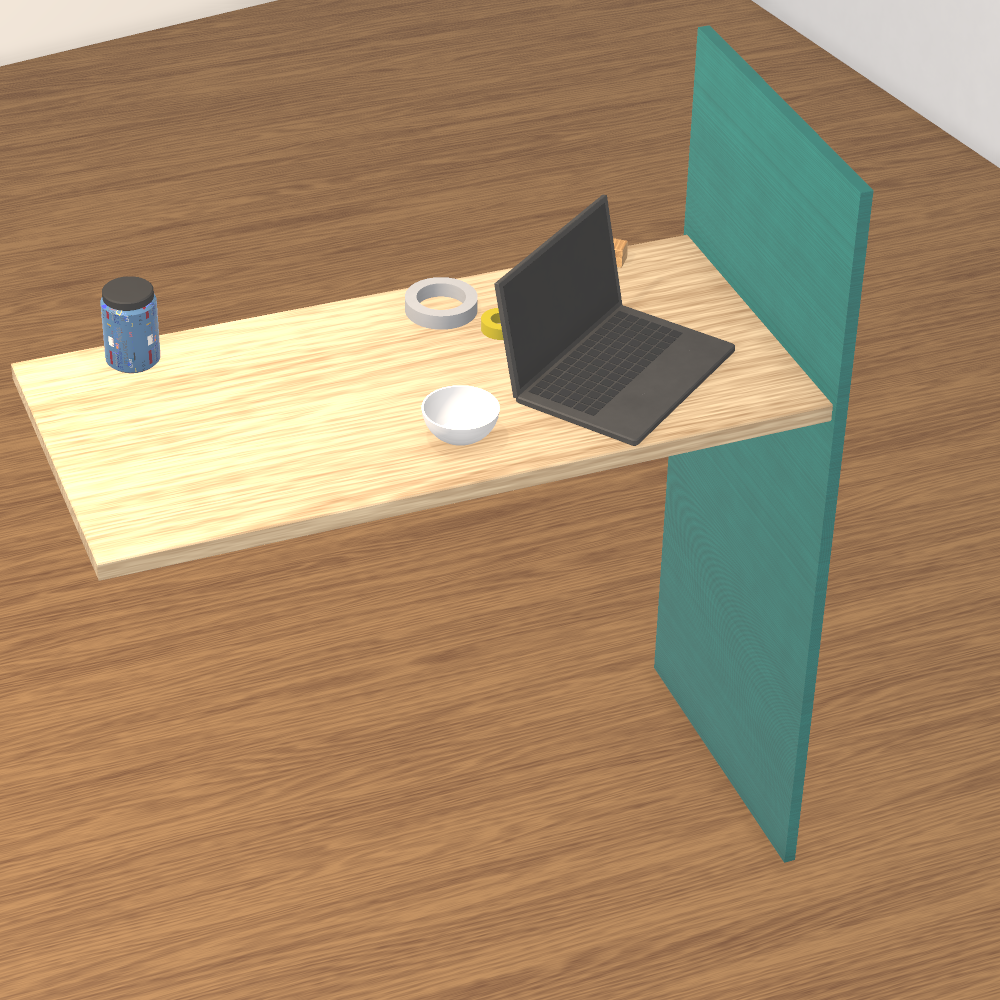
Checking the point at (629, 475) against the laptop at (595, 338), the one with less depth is the laptop at (595, 338).
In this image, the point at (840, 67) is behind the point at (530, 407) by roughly 2.88 meters.
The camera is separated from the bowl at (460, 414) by 3.78 meters.
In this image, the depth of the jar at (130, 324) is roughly 3.81 meters.
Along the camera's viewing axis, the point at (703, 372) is 3.87 meters out.
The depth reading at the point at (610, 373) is 3.87 meters.
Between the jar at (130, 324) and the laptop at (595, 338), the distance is 0.69 meters.
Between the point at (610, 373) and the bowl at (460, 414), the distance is 0.25 meters.
